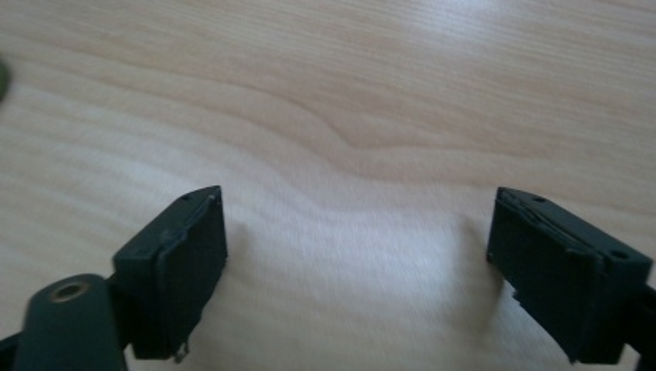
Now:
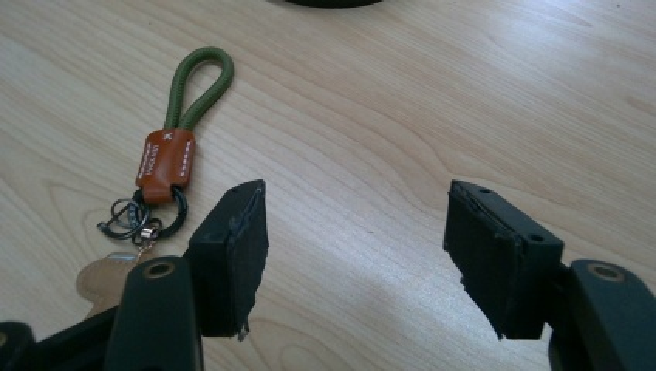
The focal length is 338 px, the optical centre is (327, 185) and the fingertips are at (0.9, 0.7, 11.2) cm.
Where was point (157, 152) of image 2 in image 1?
out of view
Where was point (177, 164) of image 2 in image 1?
out of view
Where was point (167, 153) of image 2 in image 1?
out of view
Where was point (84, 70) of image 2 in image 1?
out of view
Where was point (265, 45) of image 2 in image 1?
[60, 30]
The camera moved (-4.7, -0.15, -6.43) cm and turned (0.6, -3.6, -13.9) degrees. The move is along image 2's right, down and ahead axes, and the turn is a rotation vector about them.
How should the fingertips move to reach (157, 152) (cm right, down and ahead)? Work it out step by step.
In image 1: out of view, so can't triangulate
Estimated depth ≈ 16.8 cm
Right of the camera = (x - centre x) * depth / focal length = (157 - 327) * 16.8 / 338 = -8.4 cm
Down from the camera = (y - centre y) * depth / focal length = (152 - 185) * 16.8 / 338 = -1.6 cm
Offset = (right, down, depth) - fingertips = (-8.4, -1.6, 16.8) - (0.9, 0.7, 11.2) = (-9.3, -2.3, 5.6) cm
Would closing now pinch that exact spot? no
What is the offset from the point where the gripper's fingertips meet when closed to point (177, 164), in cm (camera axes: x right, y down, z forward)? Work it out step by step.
In image 1: out of view, so can't triangulate
Estimated depth ≈ 16.7 cm
Right of the camera = (x - centre x) * depth / focal length = (177 - 327) * 16.7 / 338 = -7.4 cm
Down from the camera = (y - centre y) * depth / focal length = (164 - 185) * 16.7 / 338 = -1.0 cm
Offset = (right, down, depth) - fingertips = (-7.4, -1.0, 16.7) - (0.9, 0.7, 11.2) = (-8.3, -1.7, 5.5) cm
Would closing now pinch that exact spot? no
